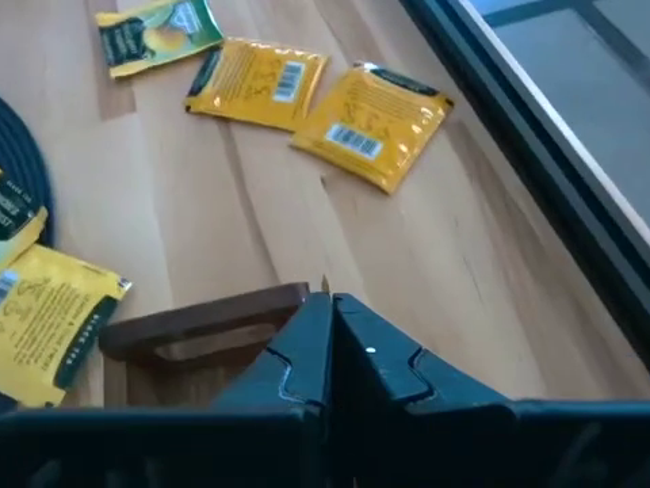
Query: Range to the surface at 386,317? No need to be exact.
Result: 8 inches.
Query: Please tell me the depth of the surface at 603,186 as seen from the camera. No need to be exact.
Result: Close to 8 inches.
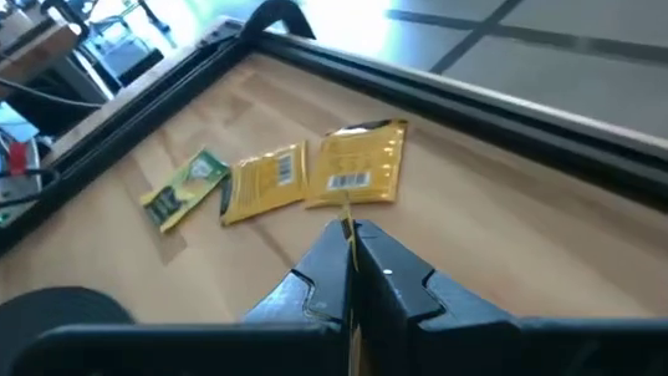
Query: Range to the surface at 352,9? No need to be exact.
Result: 95 inches.
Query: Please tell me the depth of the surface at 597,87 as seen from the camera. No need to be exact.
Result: Close to 53 inches.
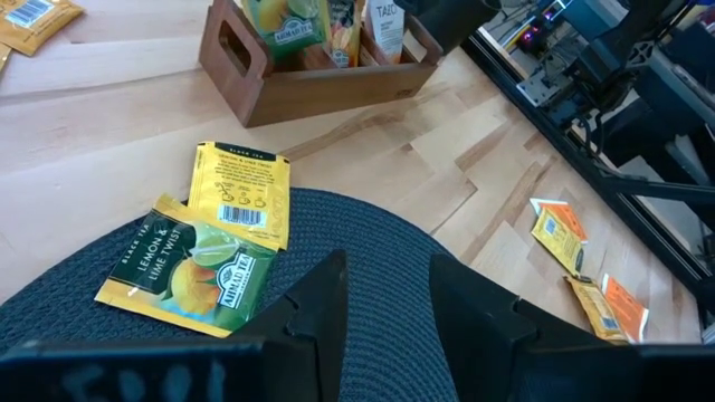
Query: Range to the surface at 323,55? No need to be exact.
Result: 12 inches.
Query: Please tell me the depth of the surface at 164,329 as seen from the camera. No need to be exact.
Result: Close to 7 inches.
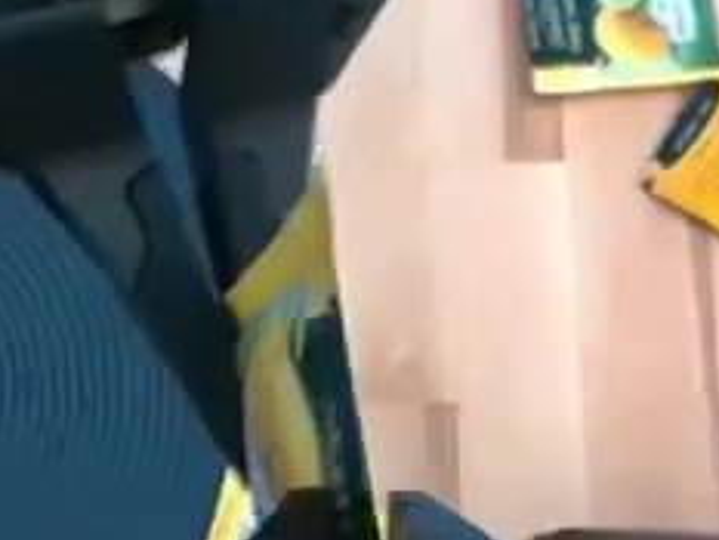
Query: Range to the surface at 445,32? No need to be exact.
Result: 17 inches.
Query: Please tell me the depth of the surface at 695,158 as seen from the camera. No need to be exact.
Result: Close to 16 inches.
